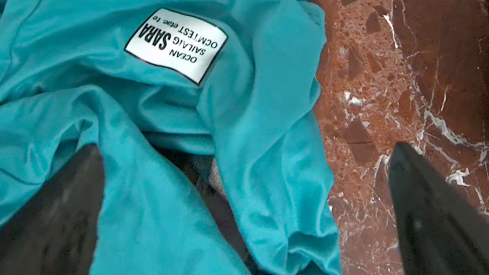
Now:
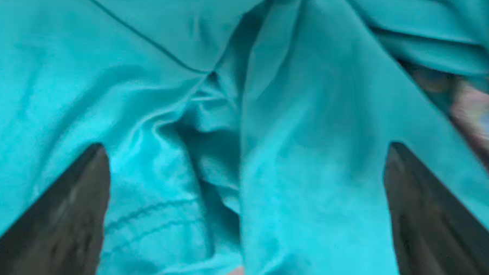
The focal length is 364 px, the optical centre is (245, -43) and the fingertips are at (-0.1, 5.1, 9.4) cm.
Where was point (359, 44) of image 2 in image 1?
[135, 149]
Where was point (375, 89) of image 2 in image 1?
[147, 174]
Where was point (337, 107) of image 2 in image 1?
[128, 192]
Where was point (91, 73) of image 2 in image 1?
out of view
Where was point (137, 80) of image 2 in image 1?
out of view
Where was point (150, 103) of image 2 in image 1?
out of view
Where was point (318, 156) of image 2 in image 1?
[117, 228]
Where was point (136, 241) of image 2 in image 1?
out of view
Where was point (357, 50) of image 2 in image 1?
[135, 153]
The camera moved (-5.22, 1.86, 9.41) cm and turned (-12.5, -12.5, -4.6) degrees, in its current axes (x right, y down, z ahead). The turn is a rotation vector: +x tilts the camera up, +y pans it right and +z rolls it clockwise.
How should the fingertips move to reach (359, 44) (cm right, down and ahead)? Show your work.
Match in image 1: (135, 149)
Lens distortion: small
Without the rotation = (135, 149) rotated by (12.5, 12.5, 4.6) degrees = (213, 46)
Shift in x = 213 - 359 = -146 px
Pixels from centre = 213 - 245 = -32 px
Depth = (focal length * move right - pixels from centre * move ahead) / shift = (364 * (-5.22) - (-32) * 9.41) / (-146) = (-1900.08 - (-301.12)) / (-146) = -1598.96 / (-146) = 11.0 cm
Right of the camera = (x - centre x) * depth / focal length = (359 - 245) * 11.0 / 364 = 3.4 cm
Down from the camera = (y - centre y) * depth / focal length = (44 - (-43)) * 11.0 / 364 = 2.6 cm
Offset = (right, down, depth) - fingertips = (3.4, 2.6, 11.0) - (-0.1, 5.1, 9.4) = (3.5, -2.5, 1.6) cm
Between the fingers? no
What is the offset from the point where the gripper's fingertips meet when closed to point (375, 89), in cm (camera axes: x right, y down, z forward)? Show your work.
Match in image 1: (147, 174)
Lens distortion: small
Without the rotation = (147, 174) rotated by (12.5, 12.5, 4.6) degrees = (222, 68)
Shift in x = 222 - 375 = -153 px
Pixels from centre = 222 - 245 = -23 px
Depth = (focal length * move right - pixels from centre * move ahead) / shift = (364 * (-5.22) - (-23) * 9.41) / (-153) = (-1900.08 - (-216.43)) / (-153) = -1683.65 / (-153) = 11.0 cm
Right of the camera: about 3.9 cm
Down from the camera: about 3.7 cm
Offset = (right, down, depth) - fingertips = (3.9, 3.7, 11.0) - (-0.1, 5.1, 9.4) = (4.0, -1.4, 1.6) cm
Between the fingers? no
